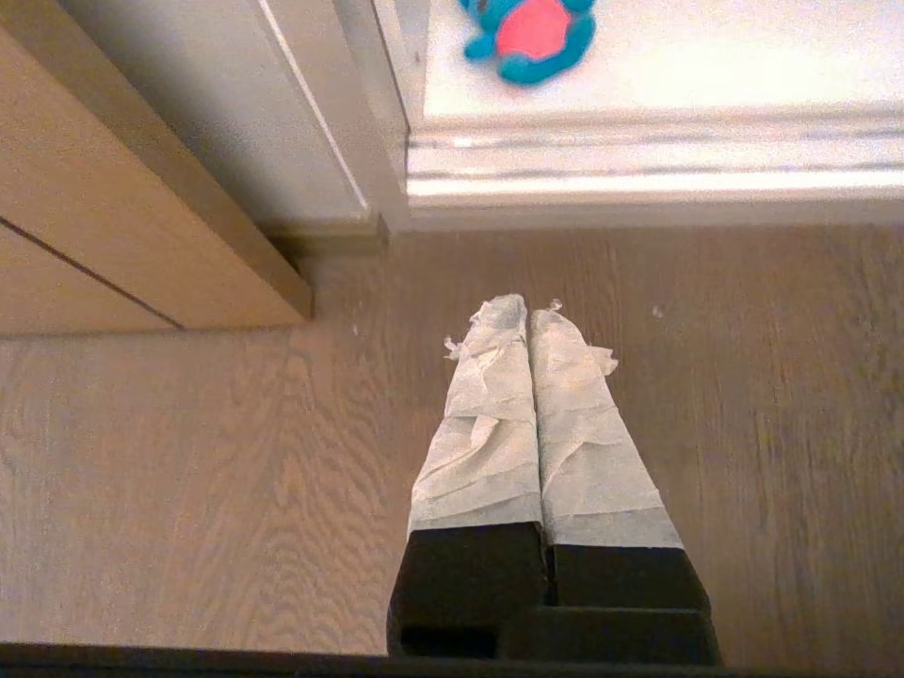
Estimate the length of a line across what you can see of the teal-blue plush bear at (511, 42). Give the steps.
True span ≈ 13.2 cm
Opposite edges: (469, 42), (590, 42)
Span in the image = 590 - 469 = 121 px
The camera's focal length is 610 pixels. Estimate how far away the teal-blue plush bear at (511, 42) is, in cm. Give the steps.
Depth = focal length × true span / span in the image = 610 × 13.2 / 121 = 66.5 cm
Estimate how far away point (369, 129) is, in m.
0.558
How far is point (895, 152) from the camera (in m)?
0.645
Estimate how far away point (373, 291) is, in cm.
72.1
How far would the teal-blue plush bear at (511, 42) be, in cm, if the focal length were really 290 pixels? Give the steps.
Depth = focal length × true span / span in the image = 290 × 13.2 / 121 = 31.6 cm
